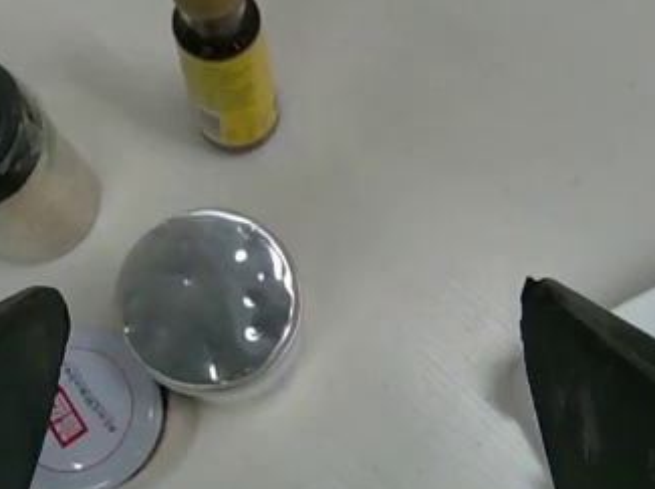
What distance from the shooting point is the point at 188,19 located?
0.299m

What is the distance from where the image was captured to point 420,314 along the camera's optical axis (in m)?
0.395

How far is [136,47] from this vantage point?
1.406ft

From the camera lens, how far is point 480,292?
0.399 metres

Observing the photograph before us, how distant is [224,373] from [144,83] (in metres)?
0.232

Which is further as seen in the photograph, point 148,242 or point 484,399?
point 484,399

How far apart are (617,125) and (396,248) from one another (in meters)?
0.138

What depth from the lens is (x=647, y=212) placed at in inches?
16.15

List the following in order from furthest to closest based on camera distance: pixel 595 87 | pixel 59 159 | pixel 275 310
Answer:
1. pixel 595 87
2. pixel 59 159
3. pixel 275 310

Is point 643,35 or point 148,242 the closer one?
point 148,242

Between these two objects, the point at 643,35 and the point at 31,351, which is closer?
the point at 31,351

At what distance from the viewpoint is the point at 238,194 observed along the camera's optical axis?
40.9 centimetres

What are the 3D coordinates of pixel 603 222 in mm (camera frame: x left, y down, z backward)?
(-141, -12, -409)

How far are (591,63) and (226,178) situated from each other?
208mm

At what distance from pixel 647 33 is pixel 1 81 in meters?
0.336

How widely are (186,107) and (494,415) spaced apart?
221 mm

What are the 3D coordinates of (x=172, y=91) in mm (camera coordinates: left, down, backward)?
(83, -82, -422)

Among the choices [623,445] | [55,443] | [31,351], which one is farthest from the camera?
[55,443]

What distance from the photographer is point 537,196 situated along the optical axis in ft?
1.350

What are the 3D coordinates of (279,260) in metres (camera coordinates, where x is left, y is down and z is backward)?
(0.015, 0.005, -0.249)

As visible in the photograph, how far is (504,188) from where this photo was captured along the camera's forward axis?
412mm

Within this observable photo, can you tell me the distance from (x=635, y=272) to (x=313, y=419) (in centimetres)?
17.7

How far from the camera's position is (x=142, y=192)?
40.8 centimetres
